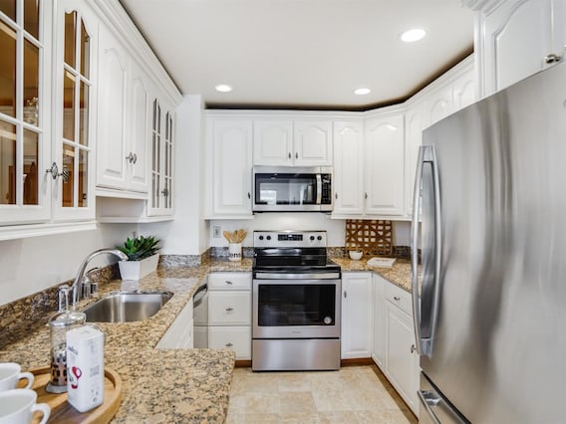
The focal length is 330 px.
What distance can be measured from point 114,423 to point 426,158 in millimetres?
1241

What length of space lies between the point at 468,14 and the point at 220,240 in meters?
2.61

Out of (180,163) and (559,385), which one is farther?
(180,163)

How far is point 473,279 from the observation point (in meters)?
0.99

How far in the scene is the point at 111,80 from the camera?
153 centimetres

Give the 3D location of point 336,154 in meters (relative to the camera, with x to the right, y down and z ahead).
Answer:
(0.50, -0.54, 3.15)

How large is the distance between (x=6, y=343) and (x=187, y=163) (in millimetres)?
1873

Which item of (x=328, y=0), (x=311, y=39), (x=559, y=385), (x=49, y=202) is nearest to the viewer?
(x=559, y=385)

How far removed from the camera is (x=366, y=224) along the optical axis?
341 cm

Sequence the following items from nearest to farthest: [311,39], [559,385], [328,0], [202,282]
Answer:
[559,385]
[328,0]
[311,39]
[202,282]

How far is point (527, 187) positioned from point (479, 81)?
778 mm

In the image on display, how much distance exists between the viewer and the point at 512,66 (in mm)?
1214

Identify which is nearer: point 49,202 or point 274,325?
point 49,202

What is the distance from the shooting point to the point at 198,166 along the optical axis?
9.22ft

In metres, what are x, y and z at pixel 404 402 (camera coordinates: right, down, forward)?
(0.85, 1.34, 2.37)

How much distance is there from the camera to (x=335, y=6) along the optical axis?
1614mm

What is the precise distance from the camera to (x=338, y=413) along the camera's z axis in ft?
7.32

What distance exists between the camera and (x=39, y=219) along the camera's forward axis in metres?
0.98

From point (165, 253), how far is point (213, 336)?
805 mm

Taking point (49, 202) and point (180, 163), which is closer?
point (49, 202)

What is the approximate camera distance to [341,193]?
3153 mm

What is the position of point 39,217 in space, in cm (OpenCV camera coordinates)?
(-73, 2, 98)

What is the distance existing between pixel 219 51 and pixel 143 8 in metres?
0.53
